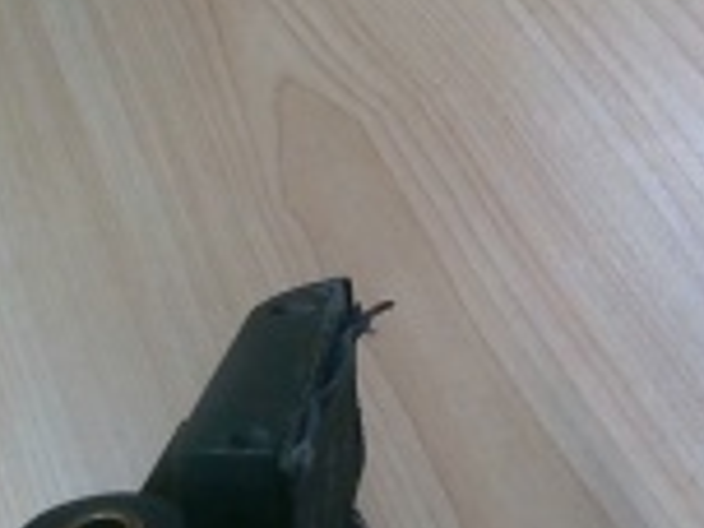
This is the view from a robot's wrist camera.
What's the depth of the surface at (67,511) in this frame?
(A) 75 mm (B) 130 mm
A
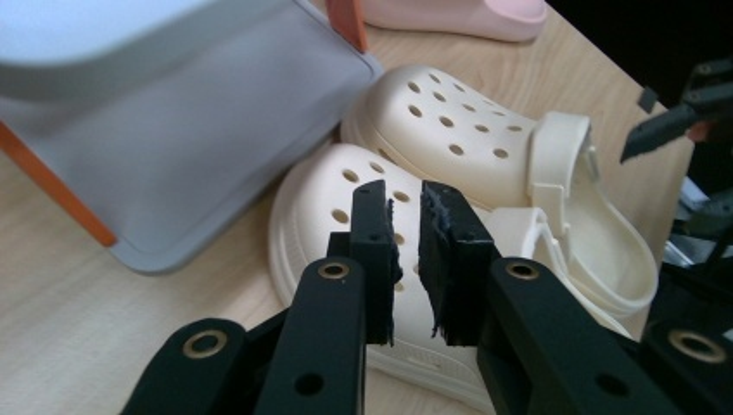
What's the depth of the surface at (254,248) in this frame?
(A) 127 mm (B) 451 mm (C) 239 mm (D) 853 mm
C
